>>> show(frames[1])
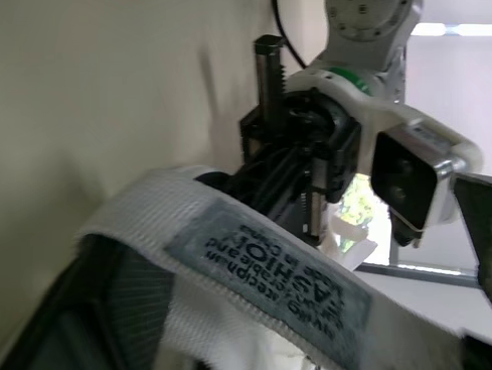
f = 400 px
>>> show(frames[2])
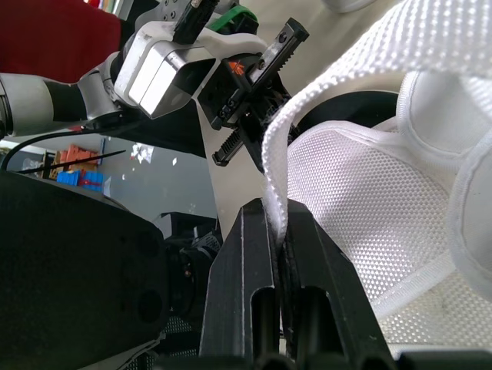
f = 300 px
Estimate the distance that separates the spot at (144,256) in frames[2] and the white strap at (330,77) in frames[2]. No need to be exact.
301 mm

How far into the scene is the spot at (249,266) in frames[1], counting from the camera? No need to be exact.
78 mm

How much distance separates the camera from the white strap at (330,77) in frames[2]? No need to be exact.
67 mm

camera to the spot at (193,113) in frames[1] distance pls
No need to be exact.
205 mm

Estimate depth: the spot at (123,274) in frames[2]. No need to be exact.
289 mm

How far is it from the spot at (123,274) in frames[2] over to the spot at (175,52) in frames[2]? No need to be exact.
218 mm

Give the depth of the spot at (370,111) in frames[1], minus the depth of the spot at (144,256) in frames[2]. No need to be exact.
-130 mm

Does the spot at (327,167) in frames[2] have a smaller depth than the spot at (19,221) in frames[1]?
no

